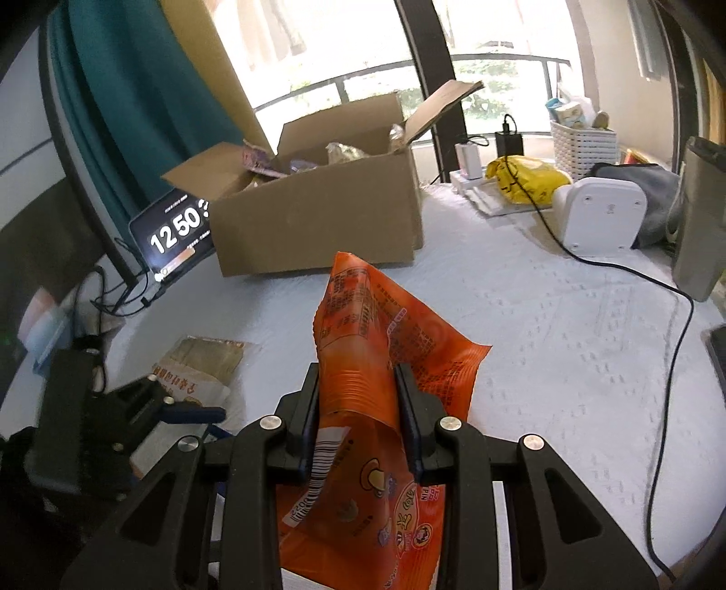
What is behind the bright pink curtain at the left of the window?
The curtain is teal, not pink.

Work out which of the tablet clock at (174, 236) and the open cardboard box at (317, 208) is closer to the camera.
The open cardboard box

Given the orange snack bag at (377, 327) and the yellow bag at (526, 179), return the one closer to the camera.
The orange snack bag

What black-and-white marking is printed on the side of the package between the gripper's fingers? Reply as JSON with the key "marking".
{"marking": "barcode"}

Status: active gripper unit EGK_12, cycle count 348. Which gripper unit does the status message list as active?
The active gripper unit is EGK_12.

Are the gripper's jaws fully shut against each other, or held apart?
Held apart, around a package.

